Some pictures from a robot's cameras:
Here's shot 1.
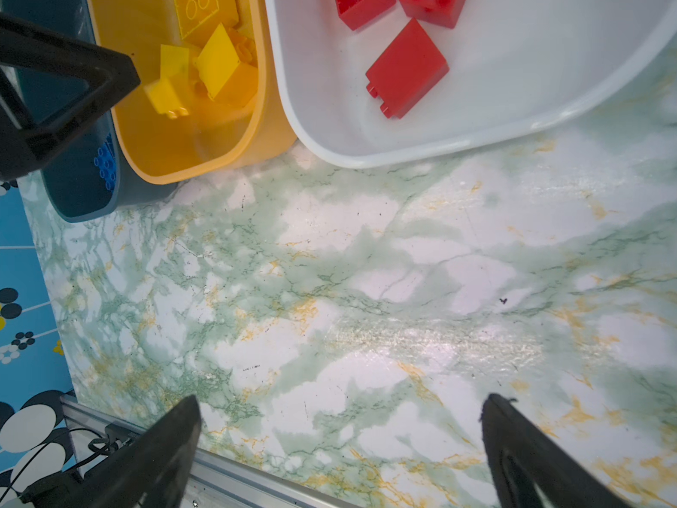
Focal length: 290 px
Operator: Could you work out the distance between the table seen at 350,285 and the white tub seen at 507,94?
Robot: 155 millimeters
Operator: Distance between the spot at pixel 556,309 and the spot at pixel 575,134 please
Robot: 93 millimeters
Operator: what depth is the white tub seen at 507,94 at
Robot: 160 millimeters
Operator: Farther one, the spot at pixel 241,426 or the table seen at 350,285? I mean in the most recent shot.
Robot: The spot at pixel 241,426
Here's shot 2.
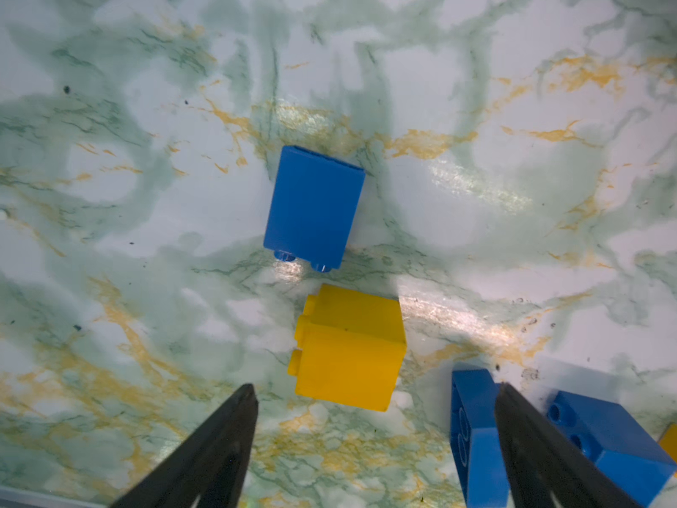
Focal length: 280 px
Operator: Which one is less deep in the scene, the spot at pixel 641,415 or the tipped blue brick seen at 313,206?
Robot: The tipped blue brick seen at 313,206
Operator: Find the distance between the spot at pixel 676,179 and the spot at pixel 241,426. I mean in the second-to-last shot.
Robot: 406 millimeters
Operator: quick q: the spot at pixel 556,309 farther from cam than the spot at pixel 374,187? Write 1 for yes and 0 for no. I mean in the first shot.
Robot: 0
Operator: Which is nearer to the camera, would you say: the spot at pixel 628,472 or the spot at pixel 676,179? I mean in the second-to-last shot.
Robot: The spot at pixel 676,179
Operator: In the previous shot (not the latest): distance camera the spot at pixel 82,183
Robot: 339 millimeters
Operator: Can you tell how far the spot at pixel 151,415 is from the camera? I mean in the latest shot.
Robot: 177 millimeters
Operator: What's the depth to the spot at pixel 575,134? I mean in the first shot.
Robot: 152 millimeters
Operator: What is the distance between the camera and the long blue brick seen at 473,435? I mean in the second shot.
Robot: 122 millimeters
